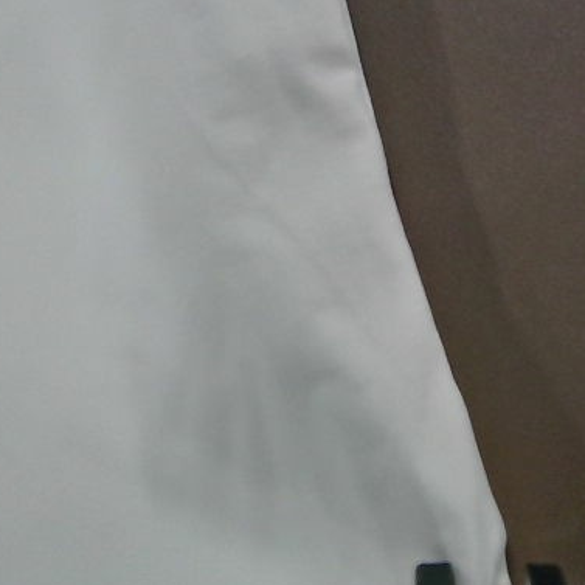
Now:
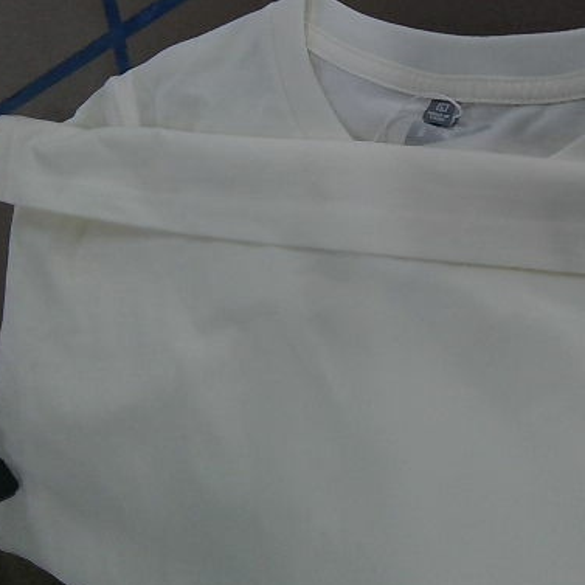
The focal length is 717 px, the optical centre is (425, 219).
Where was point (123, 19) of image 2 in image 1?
out of view
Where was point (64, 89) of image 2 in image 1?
out of view
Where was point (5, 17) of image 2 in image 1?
out of view
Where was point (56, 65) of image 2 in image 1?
out of view
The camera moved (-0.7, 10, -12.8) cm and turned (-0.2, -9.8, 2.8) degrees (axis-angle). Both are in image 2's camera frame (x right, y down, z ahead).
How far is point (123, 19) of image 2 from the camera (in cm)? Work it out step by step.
In image 1: out of view, so can't triangulate
Estimated depth ≈ 40.3 cm
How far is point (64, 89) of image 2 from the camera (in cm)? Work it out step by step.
In image 1: out of view, so can't triangulate
Estimated depth ≈ 42.3 cm
